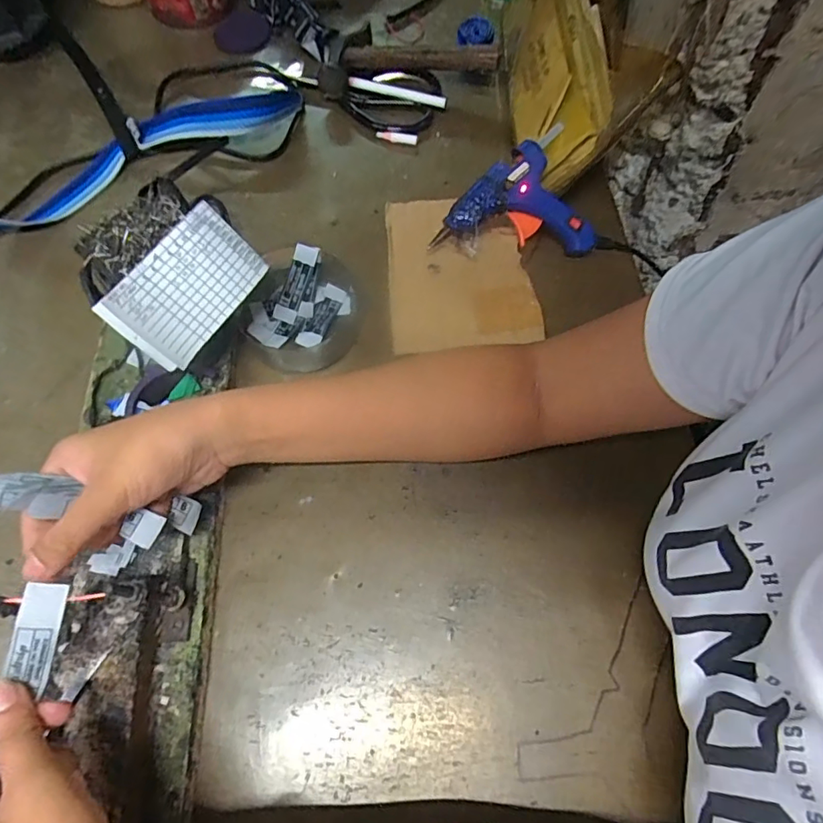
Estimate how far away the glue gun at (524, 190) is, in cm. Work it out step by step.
Endpoints: (430, 244), (597, 244)
True size ~ 14.6 cm
Size in the image = 597 - 430 = 167 px
Focal length ~ 510 px
Distance from the camera = focal length * true size / size in the image = 510 * 14.6 / 167 = 44.6 cm
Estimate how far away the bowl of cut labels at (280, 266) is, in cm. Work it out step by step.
Endpoints: (292, 247), (292, 375)
True size ~ 10.6 cm
Size in the image = 375 - 247 = 128 px
Distance from the camera = focal length * true size / size in the image = 510 * 10.6 / 128 = 42.2 cm
